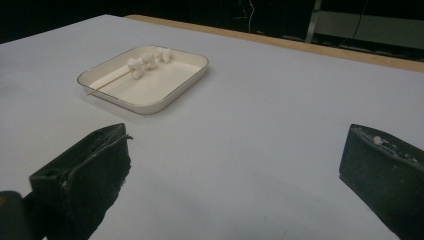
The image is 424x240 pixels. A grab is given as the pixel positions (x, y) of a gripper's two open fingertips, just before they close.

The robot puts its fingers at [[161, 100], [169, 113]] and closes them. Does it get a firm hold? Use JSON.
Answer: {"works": true}

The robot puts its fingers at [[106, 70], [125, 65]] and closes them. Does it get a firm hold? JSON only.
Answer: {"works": false, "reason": "too_narrow"}

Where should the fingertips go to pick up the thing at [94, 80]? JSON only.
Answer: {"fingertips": [[187, 71], [217, 65]]}

